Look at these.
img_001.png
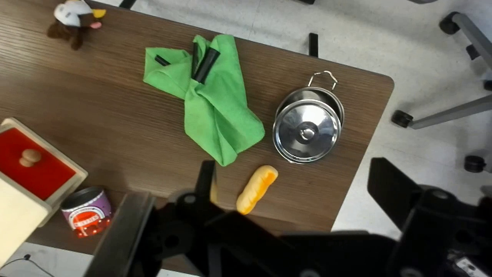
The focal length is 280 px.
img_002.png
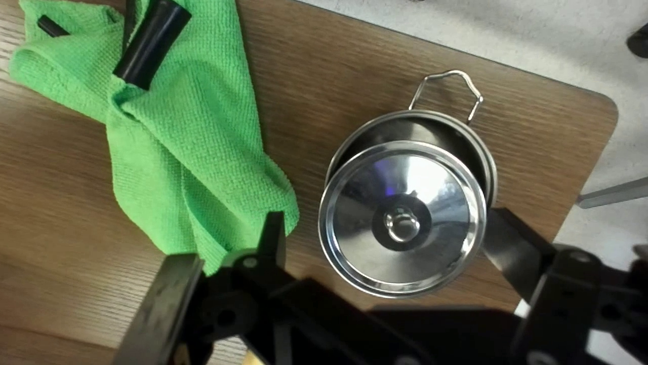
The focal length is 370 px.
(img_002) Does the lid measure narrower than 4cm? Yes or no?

No.

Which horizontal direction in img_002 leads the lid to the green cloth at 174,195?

left

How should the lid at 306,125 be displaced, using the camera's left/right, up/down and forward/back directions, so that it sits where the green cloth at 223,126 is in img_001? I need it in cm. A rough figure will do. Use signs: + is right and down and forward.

(-12, +0, +1)

